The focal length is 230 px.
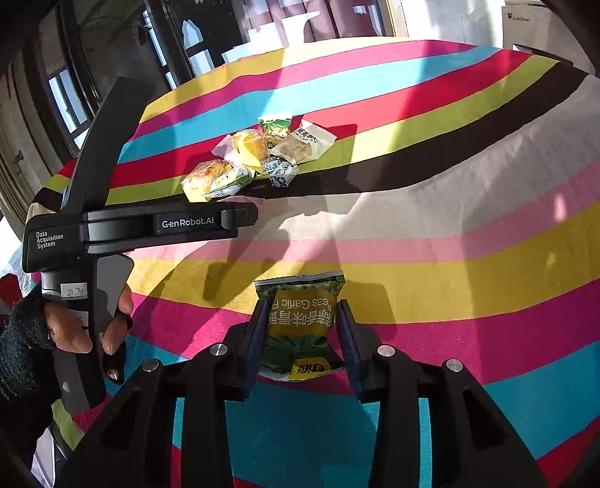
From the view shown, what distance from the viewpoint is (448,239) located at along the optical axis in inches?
5.91

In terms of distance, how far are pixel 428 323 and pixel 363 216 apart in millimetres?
105

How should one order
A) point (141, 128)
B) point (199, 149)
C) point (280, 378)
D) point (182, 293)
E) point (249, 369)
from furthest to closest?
point (141, 128), point (199, 149), point (182, 293), point (280, 378), point (249, 369)

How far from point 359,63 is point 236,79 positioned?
210mm

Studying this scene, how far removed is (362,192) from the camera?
0.693ft

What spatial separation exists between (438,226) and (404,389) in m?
0.14

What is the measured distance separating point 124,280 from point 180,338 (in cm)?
6.3

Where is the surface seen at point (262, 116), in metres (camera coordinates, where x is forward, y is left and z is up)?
(0.297, 0.056, 0.195)

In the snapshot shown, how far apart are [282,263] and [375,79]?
0.923 feet

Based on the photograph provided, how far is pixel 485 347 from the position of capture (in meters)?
0.09

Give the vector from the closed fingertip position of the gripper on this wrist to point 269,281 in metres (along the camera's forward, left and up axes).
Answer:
(-0.008, 0.018, 0.020)

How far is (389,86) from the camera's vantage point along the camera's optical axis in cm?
23.6

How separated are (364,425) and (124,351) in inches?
7.86

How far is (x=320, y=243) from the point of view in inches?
7.13

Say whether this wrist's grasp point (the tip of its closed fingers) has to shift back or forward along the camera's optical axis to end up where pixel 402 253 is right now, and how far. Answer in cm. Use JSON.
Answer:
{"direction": "forward", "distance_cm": 2.6}

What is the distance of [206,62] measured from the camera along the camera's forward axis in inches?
47.58

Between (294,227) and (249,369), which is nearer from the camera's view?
(249,369)

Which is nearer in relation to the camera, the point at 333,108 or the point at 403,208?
the point at 403,208

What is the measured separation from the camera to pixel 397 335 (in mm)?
119

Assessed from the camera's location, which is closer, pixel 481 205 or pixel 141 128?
pixel 481 205

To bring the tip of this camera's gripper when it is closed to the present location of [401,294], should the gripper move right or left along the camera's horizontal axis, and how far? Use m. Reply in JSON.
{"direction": "right", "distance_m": 0.063}

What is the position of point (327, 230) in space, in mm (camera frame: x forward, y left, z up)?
(189, -22, 15)

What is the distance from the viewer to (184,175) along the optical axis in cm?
33.8

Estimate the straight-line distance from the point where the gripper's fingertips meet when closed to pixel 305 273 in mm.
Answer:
41

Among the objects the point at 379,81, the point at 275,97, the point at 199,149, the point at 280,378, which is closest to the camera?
the point at 280,378

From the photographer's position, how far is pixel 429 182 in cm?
17.3

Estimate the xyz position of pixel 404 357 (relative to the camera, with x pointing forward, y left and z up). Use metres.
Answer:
(0.071, -0.038, -0.039)
